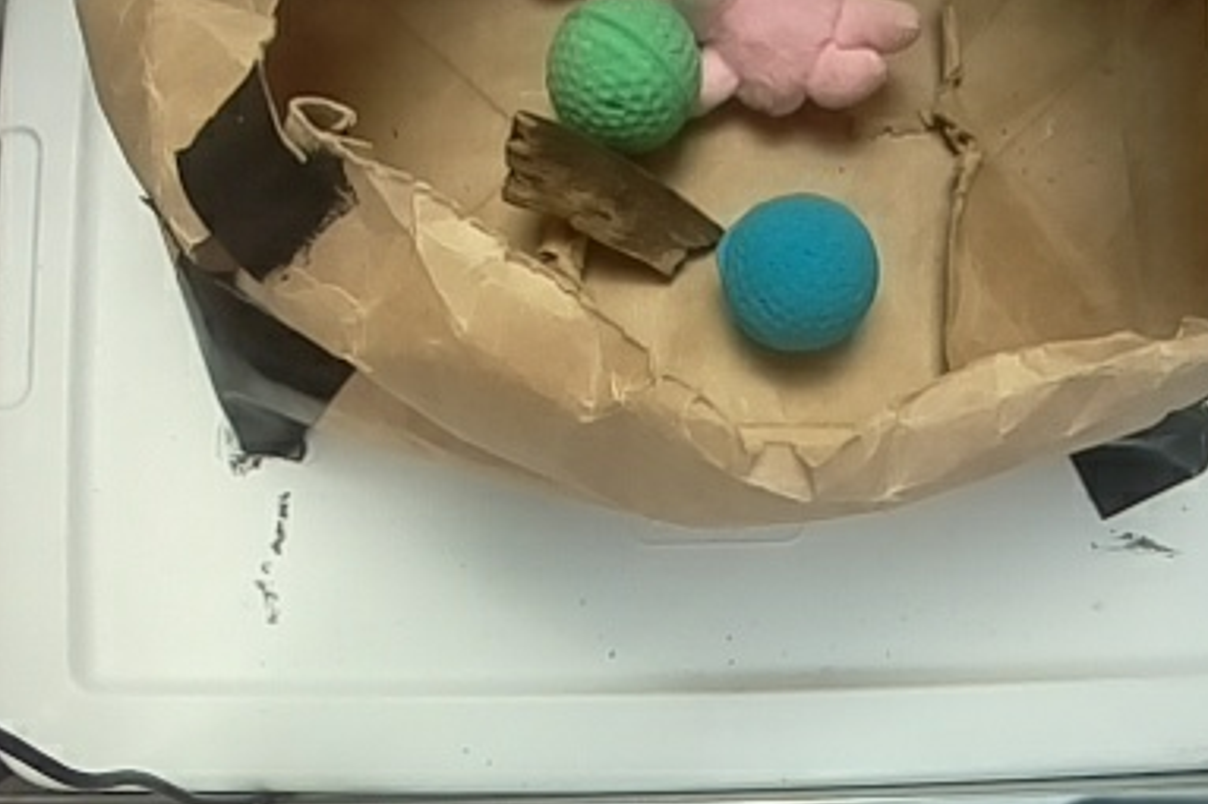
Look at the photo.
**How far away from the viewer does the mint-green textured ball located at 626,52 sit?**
The depth is 0.247 m.

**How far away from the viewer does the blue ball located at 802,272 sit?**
The depth is 0.250 m.

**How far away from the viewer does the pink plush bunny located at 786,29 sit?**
The depth is 0.262 m.

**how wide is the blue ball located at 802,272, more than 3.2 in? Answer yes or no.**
No

